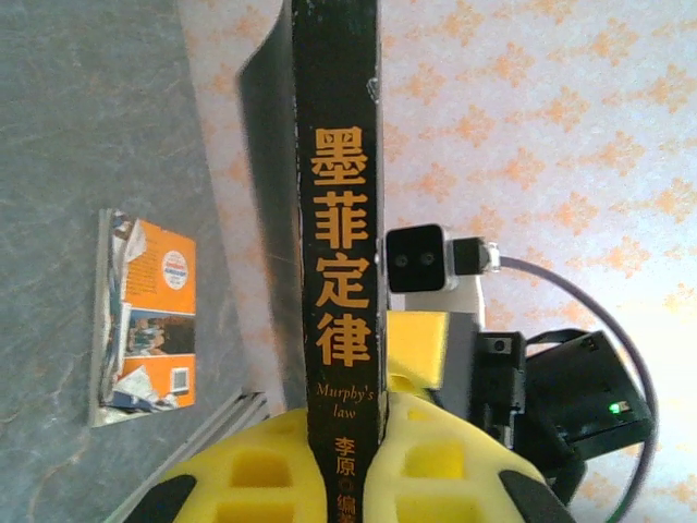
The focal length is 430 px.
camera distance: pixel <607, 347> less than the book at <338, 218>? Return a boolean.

false

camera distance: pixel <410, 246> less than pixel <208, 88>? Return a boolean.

true

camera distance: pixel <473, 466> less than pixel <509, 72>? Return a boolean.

true

